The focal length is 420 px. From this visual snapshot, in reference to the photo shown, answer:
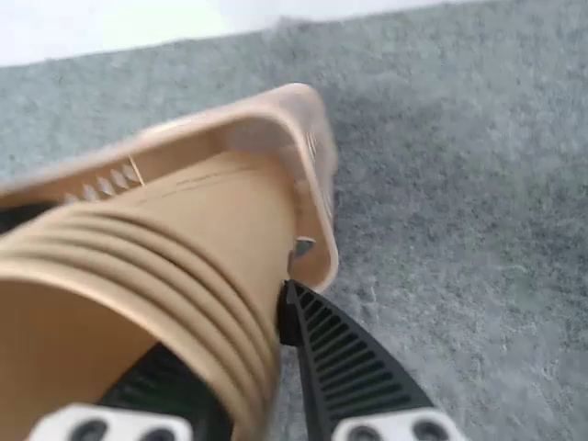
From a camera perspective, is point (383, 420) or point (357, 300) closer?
point (383, 420)

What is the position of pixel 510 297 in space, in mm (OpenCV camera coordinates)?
(131, 48, 249)

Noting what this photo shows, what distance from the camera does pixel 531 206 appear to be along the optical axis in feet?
0.84

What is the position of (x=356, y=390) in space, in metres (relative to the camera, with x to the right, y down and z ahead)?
(0.014, 0.036, 0.087)

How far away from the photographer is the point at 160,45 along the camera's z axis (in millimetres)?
401

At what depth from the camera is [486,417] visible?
0.24 m

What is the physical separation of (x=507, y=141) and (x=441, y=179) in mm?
46

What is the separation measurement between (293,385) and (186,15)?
0.32 metres

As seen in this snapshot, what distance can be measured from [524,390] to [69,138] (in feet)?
1.42

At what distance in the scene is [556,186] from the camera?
0.834 ft

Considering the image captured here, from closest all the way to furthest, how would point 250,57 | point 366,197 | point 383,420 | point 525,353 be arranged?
point 383,420 → point 525,353 → point 366,197 → point 250,57

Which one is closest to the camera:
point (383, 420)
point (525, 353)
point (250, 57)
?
point (383, 420)

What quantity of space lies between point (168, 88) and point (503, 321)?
329 millimetres

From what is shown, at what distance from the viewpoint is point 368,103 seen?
31.1 cm

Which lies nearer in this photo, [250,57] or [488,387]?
[488,387]

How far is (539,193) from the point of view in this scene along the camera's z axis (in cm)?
25.6

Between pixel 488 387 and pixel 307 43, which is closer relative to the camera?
pixel 488 387

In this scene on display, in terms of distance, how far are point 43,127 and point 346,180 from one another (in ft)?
1.09

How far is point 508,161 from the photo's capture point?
26.7cm

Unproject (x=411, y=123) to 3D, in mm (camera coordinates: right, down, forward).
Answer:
(86, -66, 296)

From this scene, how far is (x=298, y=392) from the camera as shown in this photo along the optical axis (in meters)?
0.28

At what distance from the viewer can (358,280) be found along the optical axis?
0.28m

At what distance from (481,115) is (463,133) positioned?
1.7 centimetres
